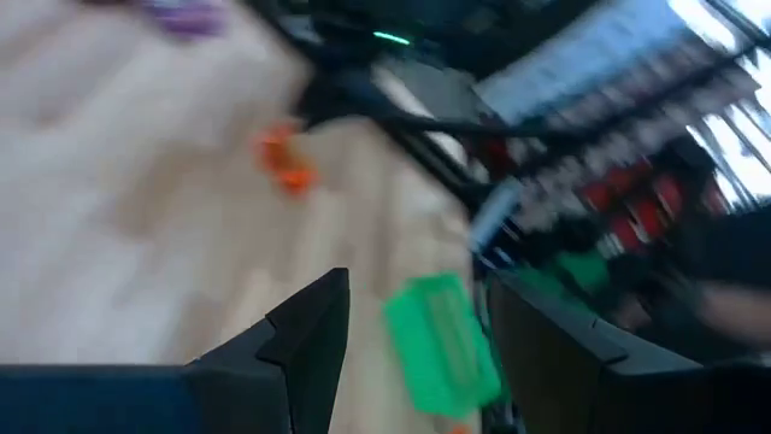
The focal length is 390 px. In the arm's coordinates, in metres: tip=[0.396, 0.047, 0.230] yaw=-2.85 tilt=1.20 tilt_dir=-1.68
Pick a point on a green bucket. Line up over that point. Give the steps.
Green bucket: at (464, 385)
Where the gripper would land: (136, 425)
Offset right in the picture ≈ 0.310 m
Offset up in the picture ≈ 0.080 m
Picture right, in the arm's axes = (cos(yaw), sin(yaw)) = (cos(-2.85), sin(-2.85)) = (-0.958, -0.287)
Picture up, in the arm's axes = (-sin(yaw), cos(yaw)) = (0.287, -0.958)
Move = offset right × picture right + offset up × picture up = 0.310 × (-0.958, -0.287) + 0.080 × (0.287, -0.958) = (-0.274, -0.166) m
Goal = tip + move = (0.396, 0.047) + (-0.274, -0.166) = (0.122, -0.119) m
Length of the move = √((-0.274)² + (-0.166)²) = 0.320 m
Already lined up (within 0.02 m)? 0.320 ≥ 0.02, so no
